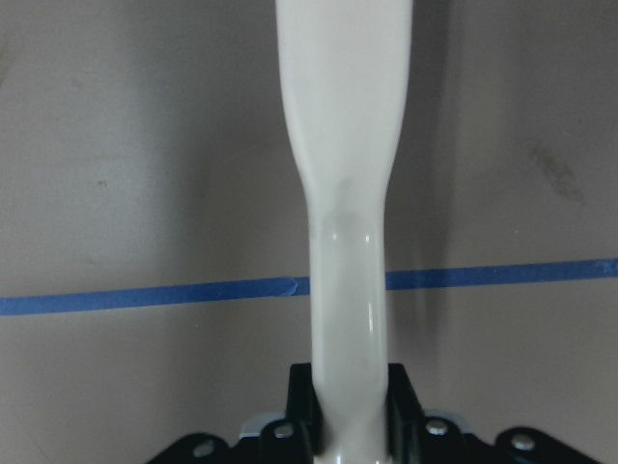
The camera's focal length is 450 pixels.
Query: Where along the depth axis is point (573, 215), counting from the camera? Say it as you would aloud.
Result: Twenty-one centimetres
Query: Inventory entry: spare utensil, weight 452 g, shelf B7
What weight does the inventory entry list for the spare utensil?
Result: 452 g
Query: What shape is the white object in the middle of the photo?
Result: It is long and smooth, with a narrow rounded neck that widens toward the top of the photo.
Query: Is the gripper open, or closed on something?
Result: Closed on the white object
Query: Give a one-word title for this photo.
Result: Grasp
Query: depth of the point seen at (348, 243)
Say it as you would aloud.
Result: Fourteen centimetres
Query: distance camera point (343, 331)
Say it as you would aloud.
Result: Fourteen centimetres
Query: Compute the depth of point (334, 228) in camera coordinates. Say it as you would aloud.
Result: Fourteen centimetres
